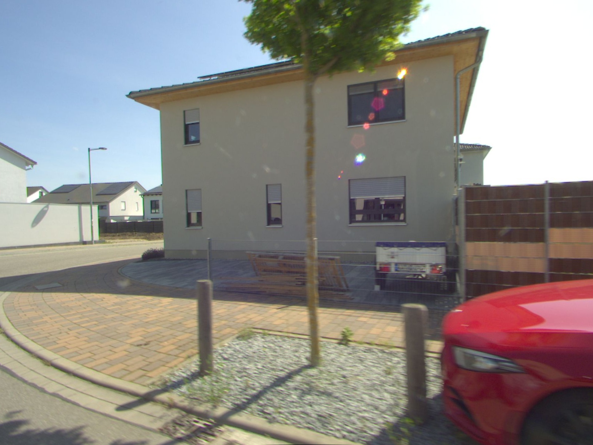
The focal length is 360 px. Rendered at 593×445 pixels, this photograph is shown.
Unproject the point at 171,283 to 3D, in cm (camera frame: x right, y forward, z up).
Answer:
(-300, 884, -141)

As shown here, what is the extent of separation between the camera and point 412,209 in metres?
10.3

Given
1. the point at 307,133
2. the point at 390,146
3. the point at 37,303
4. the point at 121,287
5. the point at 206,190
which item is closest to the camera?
the point at 307,133

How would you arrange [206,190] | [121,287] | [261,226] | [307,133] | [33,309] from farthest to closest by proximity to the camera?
[206,190]
[261,226]
[121,287]
[33,309]
[307,133]

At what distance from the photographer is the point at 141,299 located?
7.18m

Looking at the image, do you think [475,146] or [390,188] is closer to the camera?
[390,188]

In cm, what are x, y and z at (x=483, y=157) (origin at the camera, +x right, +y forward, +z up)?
(1320, 2534, 439)

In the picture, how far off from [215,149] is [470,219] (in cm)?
942

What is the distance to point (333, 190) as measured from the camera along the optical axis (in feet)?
36.7

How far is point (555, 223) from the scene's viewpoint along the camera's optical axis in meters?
4.90

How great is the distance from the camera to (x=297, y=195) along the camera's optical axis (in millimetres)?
11663

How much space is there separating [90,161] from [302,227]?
2068cm

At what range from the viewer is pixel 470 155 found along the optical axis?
2566cm

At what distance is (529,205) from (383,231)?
5646 millimetres

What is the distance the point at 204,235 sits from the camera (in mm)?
12988

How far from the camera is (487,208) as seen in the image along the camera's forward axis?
5.30 m

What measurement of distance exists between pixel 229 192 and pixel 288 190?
219 cm

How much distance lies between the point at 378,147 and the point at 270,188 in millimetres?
3690

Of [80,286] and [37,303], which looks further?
[80,286]

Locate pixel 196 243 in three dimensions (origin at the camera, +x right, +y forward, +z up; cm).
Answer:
(-354, 1308, -71)

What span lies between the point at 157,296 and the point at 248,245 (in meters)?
5.19

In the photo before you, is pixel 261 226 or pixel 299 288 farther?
pixel 261 226

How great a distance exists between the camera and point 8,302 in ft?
23.9
